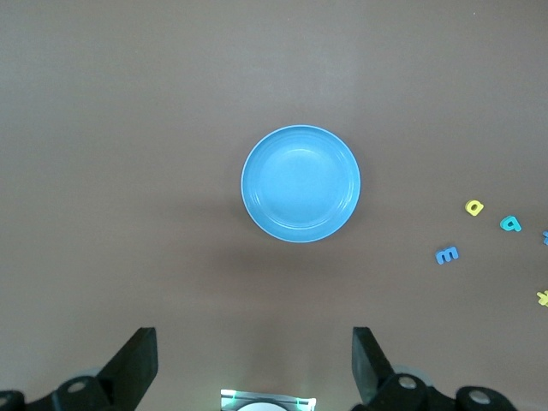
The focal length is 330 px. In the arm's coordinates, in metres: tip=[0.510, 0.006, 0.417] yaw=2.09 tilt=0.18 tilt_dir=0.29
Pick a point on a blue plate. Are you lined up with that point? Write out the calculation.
Blue plate: at (300, 184)
Where the gripper would land: (280, 181)
Gap right in the picture: about 0.035 m
Gap up in the picture: about -0.006 m
Picture right, in the arm's axes = (cos(yaw), sin(yaw)) = (cos(2.09), sin(2.09)) = (-0.496, 0.868)
Picture up, in the arm's axes = (-sin(yaw), cos(yaw)) = (-0.868, -0.496)
Move = gap right * picture right + gap up * picture up = 0.035 * (-0.496, 0.868) + (-0.006) * (-0.868, -0.496) = (-0.012, 0.033) m
Target = tip + move = (0.510, 0.006) + (-0.012, 0.033) = (0.498, 0.039) m
Distance to move = sqrt((-0.012)^2 + 0.033^2) = 0.035 m
Lined up (within 0.02 m)? 0.035 >= 0.02, so no
